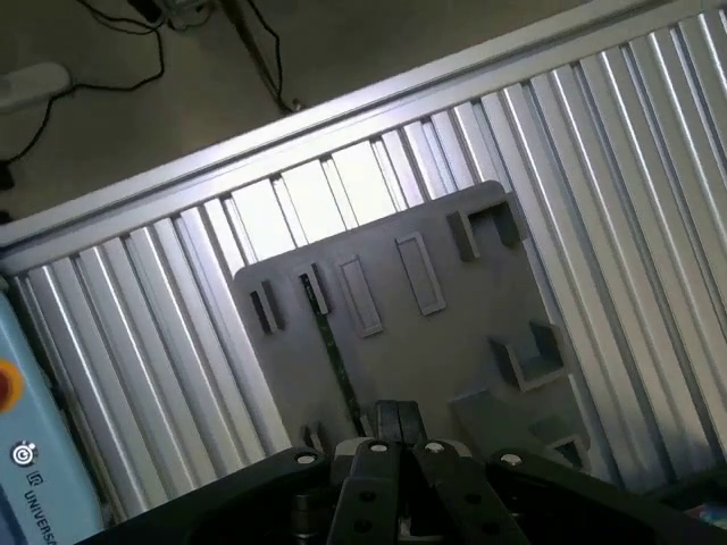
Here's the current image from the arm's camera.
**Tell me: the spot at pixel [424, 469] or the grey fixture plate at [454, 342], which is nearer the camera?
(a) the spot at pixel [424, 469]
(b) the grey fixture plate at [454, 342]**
(a)

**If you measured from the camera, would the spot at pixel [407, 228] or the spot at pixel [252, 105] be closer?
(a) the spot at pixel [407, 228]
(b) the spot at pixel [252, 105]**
(a)

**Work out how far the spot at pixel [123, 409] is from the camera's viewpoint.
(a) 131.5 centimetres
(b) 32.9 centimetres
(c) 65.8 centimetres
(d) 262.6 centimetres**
(b)

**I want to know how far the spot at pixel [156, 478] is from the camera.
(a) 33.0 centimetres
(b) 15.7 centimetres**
(a)

